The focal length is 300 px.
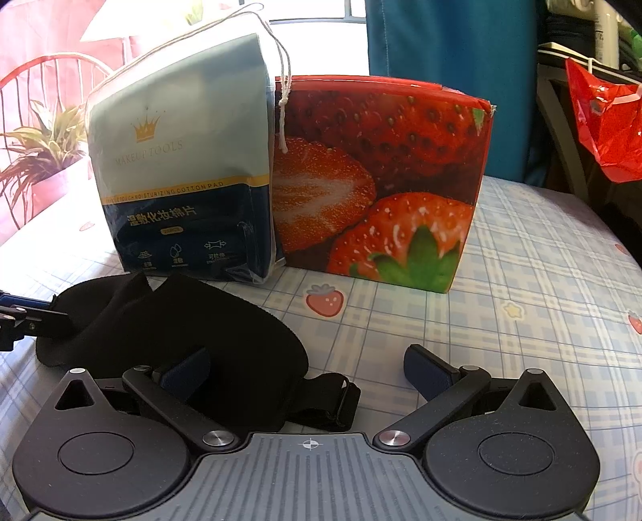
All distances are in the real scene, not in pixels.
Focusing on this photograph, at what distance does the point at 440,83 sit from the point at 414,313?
15.71 inches

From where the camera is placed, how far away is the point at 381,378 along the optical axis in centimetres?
14.8

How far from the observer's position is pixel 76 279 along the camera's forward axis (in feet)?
0.727

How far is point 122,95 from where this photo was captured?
0.481ft

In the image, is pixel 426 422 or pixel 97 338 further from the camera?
pixel 97 338

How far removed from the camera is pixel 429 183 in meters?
0.147

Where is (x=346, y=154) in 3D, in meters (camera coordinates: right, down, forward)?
(0.021, -0.068, 0.151)

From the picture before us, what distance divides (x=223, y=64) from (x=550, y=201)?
0.459m

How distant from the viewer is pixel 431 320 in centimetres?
17.6

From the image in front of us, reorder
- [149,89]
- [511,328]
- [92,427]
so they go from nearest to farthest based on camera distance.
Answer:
[92,427]
[149,89]
[511,328]

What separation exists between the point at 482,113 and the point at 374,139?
60 mm

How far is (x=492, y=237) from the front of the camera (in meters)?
0.248

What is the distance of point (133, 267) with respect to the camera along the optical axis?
0.214 meters

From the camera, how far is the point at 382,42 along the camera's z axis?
0.346 meters

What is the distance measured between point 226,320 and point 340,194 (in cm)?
9.5

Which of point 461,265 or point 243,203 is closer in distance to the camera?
point 243,203

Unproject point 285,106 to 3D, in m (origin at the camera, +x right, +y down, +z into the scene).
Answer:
(-0.011, -0.093, 0.142)

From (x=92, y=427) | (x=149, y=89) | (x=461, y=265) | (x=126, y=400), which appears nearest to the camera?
(x=92, y=427)

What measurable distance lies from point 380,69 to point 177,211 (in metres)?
0.408

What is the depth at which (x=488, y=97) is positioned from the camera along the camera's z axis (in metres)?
0.333

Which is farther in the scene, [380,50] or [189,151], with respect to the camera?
[380,50]

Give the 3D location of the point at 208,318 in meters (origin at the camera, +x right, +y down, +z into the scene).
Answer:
(-0.050, 0.020, 0.146)

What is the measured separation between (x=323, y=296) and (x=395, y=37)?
1.407 ft
